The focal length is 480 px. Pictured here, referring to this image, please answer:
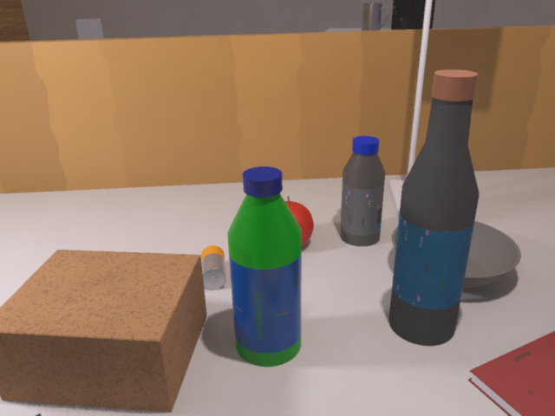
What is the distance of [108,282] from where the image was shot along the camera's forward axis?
1.323 ft

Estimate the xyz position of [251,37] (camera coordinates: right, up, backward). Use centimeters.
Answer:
(-3.6, 23.9, -67.9)

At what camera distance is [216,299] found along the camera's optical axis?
0.495 meters

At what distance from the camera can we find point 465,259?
39.8 centimetres

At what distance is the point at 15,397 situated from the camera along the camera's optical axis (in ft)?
1.240

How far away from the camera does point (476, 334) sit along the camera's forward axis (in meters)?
0.439

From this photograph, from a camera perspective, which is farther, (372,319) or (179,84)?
(179,84)

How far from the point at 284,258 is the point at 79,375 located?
0.576 ft

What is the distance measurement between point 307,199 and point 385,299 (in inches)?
9.91

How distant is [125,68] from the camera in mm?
684

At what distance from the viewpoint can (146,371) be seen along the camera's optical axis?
0.351 meters

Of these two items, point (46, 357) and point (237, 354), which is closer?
point (46, 357)

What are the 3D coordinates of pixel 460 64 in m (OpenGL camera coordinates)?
(0.272, 0.213, -0.717)

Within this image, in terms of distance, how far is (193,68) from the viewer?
2.268ft

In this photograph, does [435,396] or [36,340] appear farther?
[435,396]

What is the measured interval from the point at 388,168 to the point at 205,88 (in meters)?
0.313

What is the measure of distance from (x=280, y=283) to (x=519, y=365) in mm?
206
